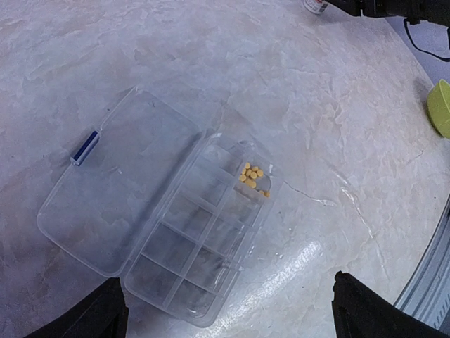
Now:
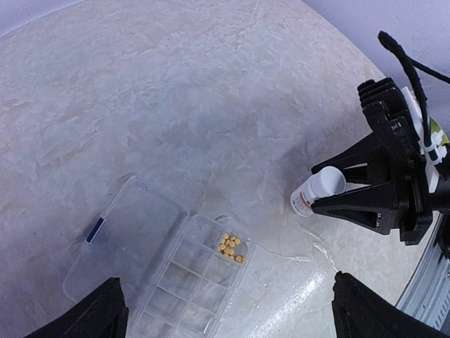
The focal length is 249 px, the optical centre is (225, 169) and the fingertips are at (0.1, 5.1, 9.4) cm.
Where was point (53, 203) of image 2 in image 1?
[38, 121]
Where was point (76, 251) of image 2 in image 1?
[60, 177]
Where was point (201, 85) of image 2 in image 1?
[220, 10]
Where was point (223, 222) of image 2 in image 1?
[245, 147]
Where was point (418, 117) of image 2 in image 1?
out of view
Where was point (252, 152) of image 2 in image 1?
[275, 80]
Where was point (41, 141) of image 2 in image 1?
[34, 55]
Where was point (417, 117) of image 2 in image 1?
out of view
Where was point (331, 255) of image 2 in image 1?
[358, 204]
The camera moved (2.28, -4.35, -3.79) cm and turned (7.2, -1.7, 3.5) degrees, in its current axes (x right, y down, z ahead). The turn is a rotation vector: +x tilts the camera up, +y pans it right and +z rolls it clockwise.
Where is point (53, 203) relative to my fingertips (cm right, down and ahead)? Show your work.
In image 1: (38, 121)
Lens distortion: too large to triangulate
Depth: about 20.5 cm
Right of the camera: about -17.1 cm
Down from the camera: about 3.4 cm
Offset = (right, down, depth) - fingertips = (-17.1, 3.4, 20.5) - (0.1, 5.1, 9.4) = (-17.2, -1.7, 11.1) cm
If I closed now, would that point be between the fingertips? no
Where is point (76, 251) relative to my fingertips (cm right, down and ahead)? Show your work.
In image 1: (60, 177)
Lens distortion: too large to triangulate
Depth: about 19.4 cm
Right of the camera: about -13.8 cm
Down from the camera: about 7.6 cm
Offset = (right, down, depth) - fingertips = (-13.8, 7.6, 19.4) - (0.1, 5.1, 9.4) = (-13.9, 2.5, 10.0) cm
If I closed now, would that point be between the fingertips? no
